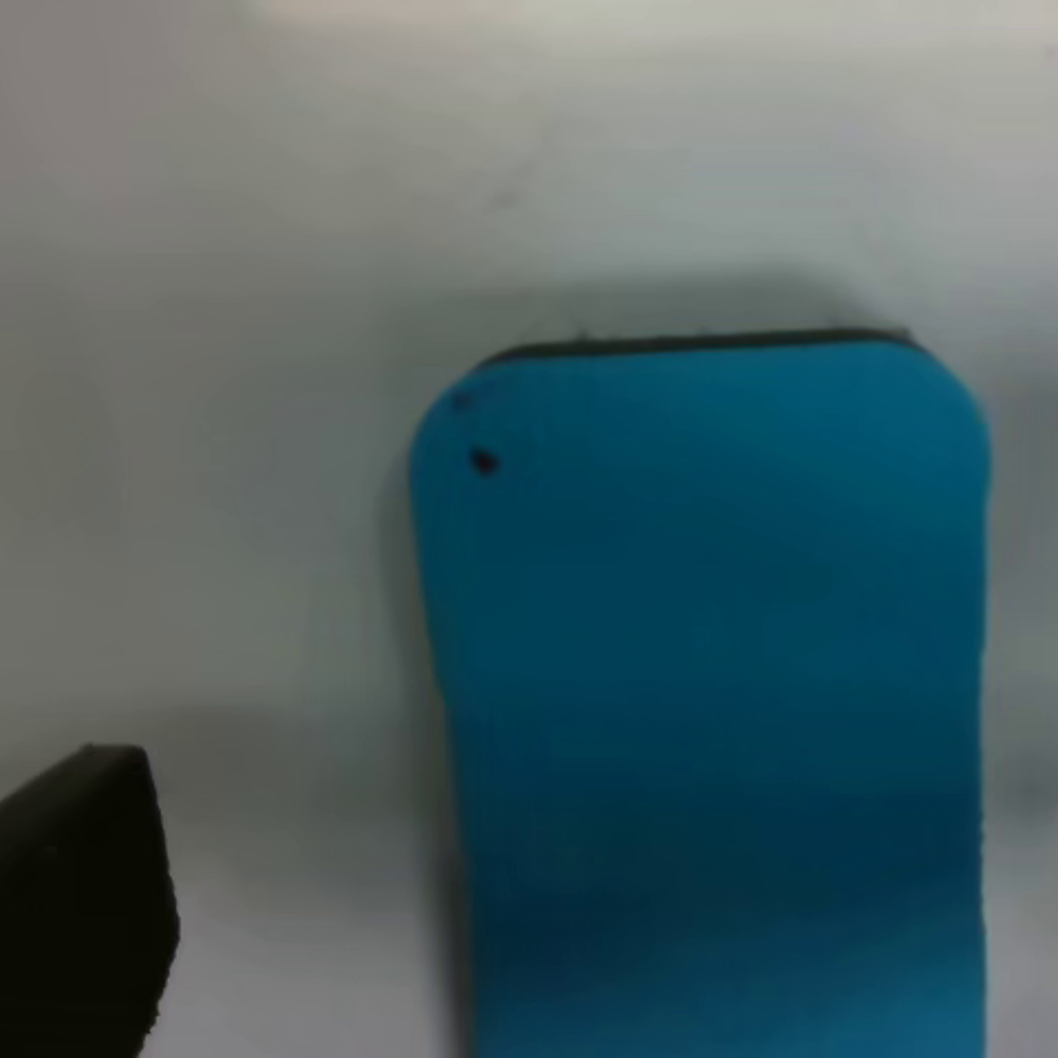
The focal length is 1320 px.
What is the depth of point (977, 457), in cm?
12.4
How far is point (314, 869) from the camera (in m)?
0.141
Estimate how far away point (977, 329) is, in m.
0.130
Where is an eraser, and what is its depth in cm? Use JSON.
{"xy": [706, 704], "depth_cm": 13.0}
